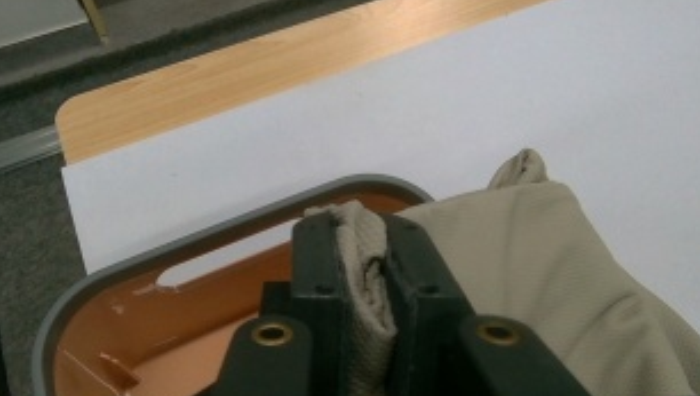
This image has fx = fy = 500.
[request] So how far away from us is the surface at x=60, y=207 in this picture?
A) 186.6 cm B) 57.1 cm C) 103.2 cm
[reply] C
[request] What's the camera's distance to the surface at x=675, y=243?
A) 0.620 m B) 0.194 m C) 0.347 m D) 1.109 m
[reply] C
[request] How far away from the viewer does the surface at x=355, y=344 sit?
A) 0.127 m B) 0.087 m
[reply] B
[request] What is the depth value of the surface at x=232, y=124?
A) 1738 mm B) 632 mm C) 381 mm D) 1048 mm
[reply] C
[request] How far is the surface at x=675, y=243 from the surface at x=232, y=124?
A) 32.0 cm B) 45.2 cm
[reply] A
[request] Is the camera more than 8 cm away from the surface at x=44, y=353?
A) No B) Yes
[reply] B
